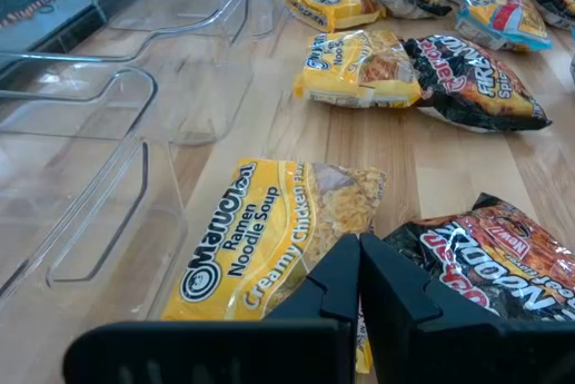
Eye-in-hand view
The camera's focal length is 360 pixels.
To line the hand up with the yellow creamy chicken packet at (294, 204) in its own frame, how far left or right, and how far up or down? left 2.9 cm and down 3.3 cm
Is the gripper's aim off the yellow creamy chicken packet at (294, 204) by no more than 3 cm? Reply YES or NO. NO
